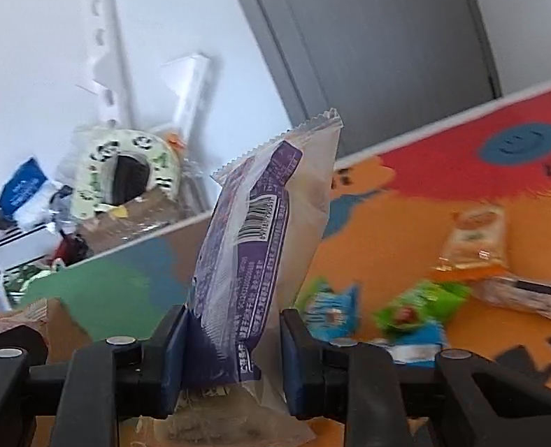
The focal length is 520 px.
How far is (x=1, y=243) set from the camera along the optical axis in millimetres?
2031

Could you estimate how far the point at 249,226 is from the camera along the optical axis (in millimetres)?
139

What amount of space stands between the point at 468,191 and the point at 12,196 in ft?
6.454

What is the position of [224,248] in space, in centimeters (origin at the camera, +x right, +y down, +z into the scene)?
(-1.3, 0.7, 13.9)

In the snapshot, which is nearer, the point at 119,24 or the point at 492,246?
the point at 492,246

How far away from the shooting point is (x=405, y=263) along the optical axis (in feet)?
1.324

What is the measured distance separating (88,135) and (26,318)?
59.06 inches

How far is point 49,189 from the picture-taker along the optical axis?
204.4cm

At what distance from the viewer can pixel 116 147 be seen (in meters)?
1.689

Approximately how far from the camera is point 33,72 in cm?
188.2

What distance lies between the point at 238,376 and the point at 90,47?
77.15 inches

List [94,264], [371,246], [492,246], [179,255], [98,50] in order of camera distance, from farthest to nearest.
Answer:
[98,50]
[94,264]
[179,255]
[371,246]
[492,246]

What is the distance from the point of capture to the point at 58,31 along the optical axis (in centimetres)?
181.5

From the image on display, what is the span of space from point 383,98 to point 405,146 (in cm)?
146.8

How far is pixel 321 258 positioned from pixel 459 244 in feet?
0.496

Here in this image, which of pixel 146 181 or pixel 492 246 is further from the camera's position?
pixel 146 181

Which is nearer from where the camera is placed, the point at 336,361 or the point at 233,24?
the point at 336,361

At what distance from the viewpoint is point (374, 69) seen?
1.928 m

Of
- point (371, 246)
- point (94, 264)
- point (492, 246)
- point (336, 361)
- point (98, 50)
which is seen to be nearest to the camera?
point (336, 361)

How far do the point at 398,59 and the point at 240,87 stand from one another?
62.5cm

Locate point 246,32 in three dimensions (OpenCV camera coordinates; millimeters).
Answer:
(-101, -707, 1849)

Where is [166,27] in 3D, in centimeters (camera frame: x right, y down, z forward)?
(-40.0, -73.2, 183.1)

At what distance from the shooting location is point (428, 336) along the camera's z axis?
0.294 meters
